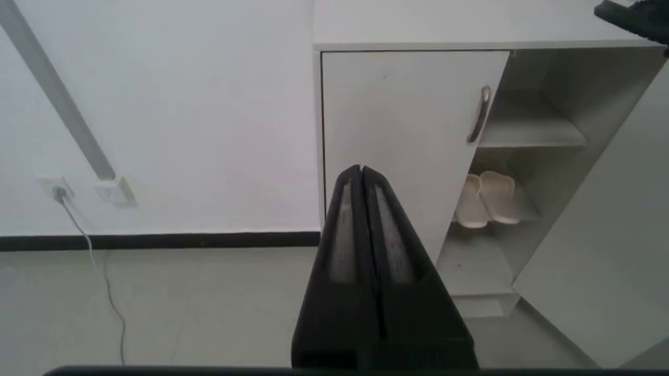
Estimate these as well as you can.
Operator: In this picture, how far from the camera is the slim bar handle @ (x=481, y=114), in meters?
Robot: 0.526 meters
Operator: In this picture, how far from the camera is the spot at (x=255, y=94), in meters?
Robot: 0.827 meters
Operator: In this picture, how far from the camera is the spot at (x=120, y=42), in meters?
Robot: 0.736 meters
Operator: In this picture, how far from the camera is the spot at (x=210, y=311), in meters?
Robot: 1.066 meters
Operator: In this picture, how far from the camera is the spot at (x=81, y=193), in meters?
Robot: 1.040 meters
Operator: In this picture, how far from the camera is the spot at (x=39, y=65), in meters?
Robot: 0.754 meters
